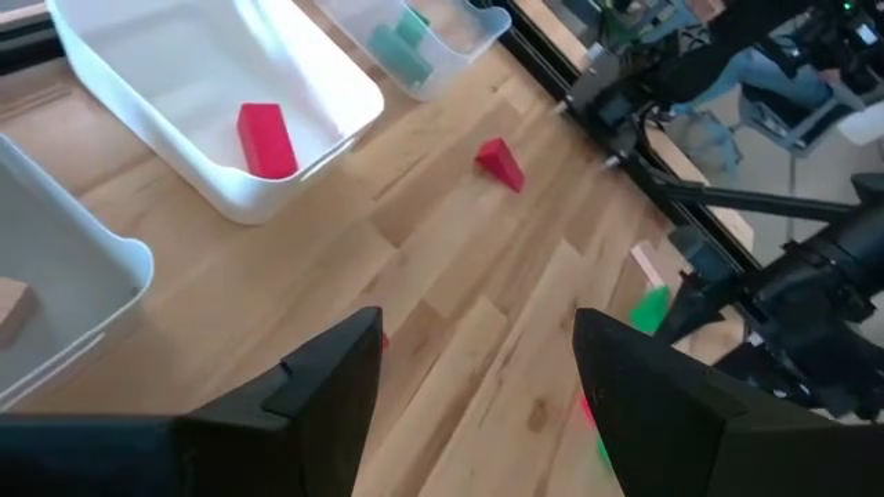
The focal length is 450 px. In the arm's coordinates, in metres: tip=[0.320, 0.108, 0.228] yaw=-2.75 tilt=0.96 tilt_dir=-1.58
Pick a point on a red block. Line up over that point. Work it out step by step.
Red block: pixel (271, 160)
Where the gripper would land: (281, 438)
Error right in the picture ≈ -0.048 m
Error up in the picture ≈ 0.193 m
Picture right, in the arm's axes = (cos(yaw), sin(yaw)) = (cos(-2.75), sin(-2.75)) = (-0.924, -0.382)
Picture up, in the arm's axes = (-sin(yaw), cos(yaw)) = (0.382, -0.924)
Move = error right * picture right + error up * picture up = -0.048 * (-0.924, -0.382) + 0.193 * (0.382, -0.924) = (0.118, -0.160) m
Goal = tip + move = (0.320, 0.108) + (0.118, -0.160) = (0.438, -0.052) m
Length of the move = sqrt(0.118^2 + (-0.160)^2) = 0.199 m
Lined up already (within 0.02 m)? 0.199 >= 0.02, so no
